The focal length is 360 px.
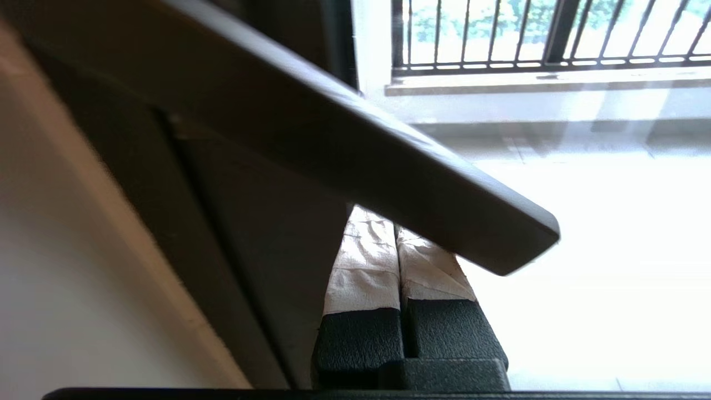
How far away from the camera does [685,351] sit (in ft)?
3.314

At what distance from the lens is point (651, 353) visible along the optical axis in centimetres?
101.2

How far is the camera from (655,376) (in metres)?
0.971

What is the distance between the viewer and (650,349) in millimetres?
1019

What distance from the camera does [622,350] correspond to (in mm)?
1020

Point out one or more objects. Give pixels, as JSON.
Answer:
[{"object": "black handle", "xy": [389, 167]}]

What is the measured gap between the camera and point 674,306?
43.42 inches

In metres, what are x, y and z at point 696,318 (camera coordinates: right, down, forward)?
(1.019, 0.342, 1.075)

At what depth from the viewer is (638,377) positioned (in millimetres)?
970

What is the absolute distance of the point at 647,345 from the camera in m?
1.027

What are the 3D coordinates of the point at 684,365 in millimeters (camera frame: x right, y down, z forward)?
(902, 445, 985)
